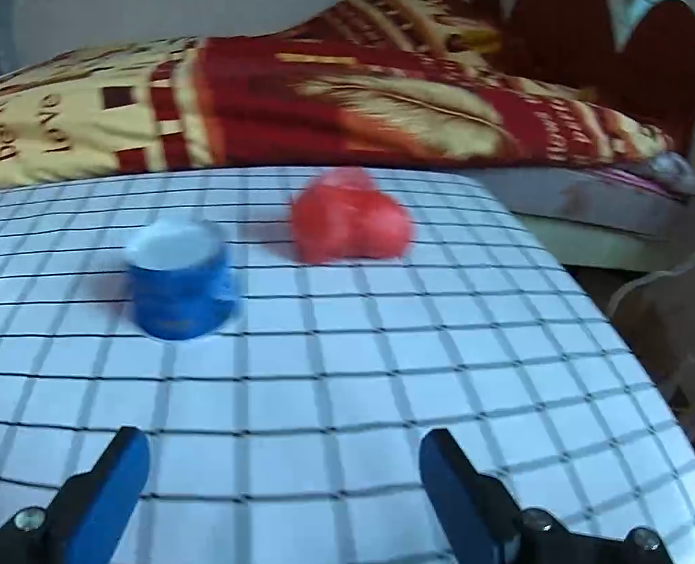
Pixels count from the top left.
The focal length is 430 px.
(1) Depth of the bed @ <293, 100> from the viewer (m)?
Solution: About 0.511 m from the camera.
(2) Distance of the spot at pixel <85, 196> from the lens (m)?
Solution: Around 0.405 m.
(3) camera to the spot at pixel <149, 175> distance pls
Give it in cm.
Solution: I'd say 46.2 cm.
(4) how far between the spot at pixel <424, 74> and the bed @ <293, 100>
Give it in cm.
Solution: Straight line: 37.6 cm.
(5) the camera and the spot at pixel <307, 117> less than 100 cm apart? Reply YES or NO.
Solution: YES
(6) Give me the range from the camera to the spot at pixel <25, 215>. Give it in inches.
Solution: The depth is 14.2 in.
